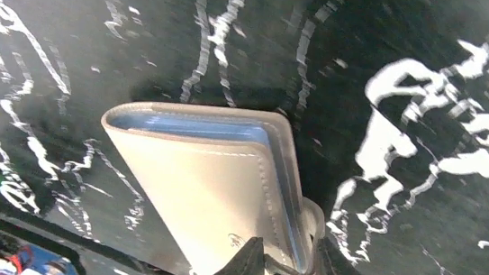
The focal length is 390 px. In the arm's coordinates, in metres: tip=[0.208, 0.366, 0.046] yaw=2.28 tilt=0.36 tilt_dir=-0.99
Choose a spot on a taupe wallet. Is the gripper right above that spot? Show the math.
Taupe wallet: at (210, 156)
Going straight down, the gripper lands at: (298, 222)
Gap right in the image ≈ -0.032 m
Gap up in the image ≈ 0.029 m
Image right, in the arm's axes = (cos(yaw), sin(yaw)) = (cos(2.28), sin(2.28)) = (-0.651, 0.759)
Image up, in the arm's axes = (-sin(yaw), cos(yaw)) = (-0.759, -0.651)
Move = gap right × image right + gap up × image up = -0.032 × (-0.651, 0.759) + 0.029 × (-0.759, -0.651) = (-0.001, -0.043) m
New position = tip + move = (0.208, 0.366) + (-0.001, -0.043) = (0.207, 0.323) m
Distance to move = √((-0.001)² + (-0.043)²) = 0.043 m
Lined up (within 0.02 m)? 0.043 ≥ 0.02, so no
